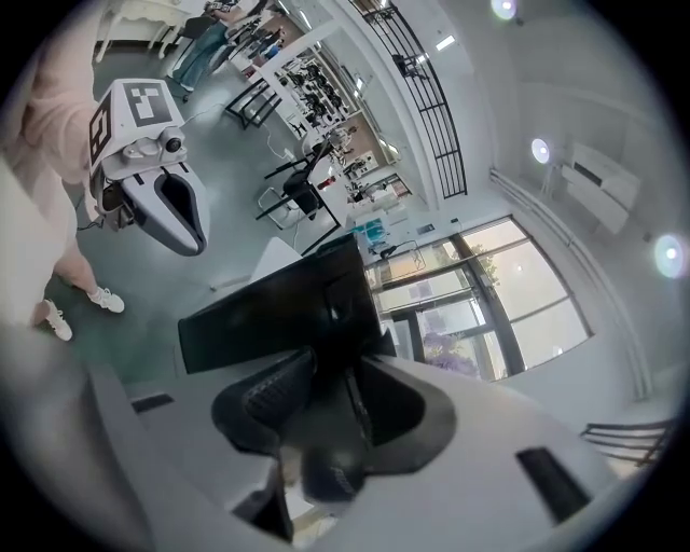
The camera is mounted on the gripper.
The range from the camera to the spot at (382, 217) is 4872 millimetres.
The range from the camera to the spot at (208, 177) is 1187 millimetres.
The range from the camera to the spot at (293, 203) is 2296 millimetres.
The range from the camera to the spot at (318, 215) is 3048 millimetres.
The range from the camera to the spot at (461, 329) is 2631 millimetres.
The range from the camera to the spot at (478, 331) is 2415 millimetres.
